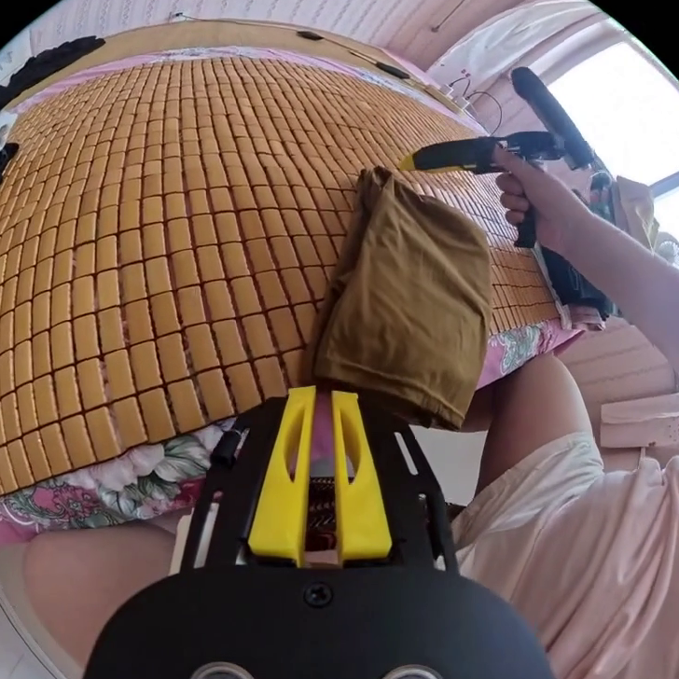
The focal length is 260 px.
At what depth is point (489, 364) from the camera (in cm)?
40.9

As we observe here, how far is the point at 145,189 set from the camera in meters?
0.242

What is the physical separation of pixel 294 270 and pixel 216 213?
0.117 metres

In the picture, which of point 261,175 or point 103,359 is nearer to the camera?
point 103,359

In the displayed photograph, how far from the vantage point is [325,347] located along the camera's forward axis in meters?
0.262

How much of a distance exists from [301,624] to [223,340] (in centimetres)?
22.9

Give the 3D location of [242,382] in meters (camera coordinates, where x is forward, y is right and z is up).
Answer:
(0.223, -0.087, -0.037)

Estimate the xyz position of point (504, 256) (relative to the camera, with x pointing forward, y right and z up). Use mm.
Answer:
(528, 371, 201)

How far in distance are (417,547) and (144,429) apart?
0.727 ft

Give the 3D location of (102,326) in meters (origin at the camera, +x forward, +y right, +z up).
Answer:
(0.184, -0.216, 0.022)

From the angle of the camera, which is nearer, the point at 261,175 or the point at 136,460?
the point at 136,460

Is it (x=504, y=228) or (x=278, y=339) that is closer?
(x=278, y=339)

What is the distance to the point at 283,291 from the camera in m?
0.269

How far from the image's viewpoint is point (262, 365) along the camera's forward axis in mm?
236

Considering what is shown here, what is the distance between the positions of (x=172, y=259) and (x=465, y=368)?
0.386m

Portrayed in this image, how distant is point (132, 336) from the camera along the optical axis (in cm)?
19.5

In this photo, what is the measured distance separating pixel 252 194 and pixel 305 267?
0.123 m

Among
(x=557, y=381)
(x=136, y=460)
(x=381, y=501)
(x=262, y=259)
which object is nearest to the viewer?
(x=381, y=501)

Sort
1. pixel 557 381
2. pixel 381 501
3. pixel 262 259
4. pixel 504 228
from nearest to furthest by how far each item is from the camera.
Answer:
pixel 381 501, pixel 262 259, pixel 557 381, pixel 504 228

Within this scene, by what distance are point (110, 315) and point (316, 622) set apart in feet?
0.900

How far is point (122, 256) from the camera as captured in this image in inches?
8.32

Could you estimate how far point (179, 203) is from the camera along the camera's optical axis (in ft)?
0.837

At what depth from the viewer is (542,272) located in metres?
0.639
